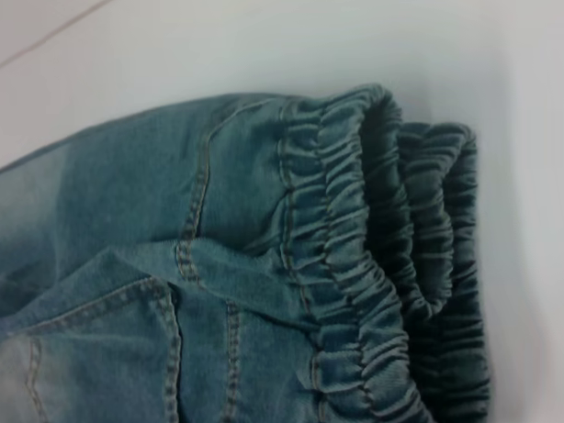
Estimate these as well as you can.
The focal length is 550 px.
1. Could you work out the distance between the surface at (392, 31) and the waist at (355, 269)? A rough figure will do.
13 centimetres
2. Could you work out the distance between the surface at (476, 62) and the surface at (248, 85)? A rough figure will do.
13 centimetres
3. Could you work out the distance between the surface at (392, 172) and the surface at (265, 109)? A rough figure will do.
6 centimetres
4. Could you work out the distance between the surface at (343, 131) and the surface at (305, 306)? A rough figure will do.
7 centimetres
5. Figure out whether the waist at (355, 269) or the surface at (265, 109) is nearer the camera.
the waist at (355, 269)
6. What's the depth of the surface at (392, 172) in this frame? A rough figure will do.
22 centimetres
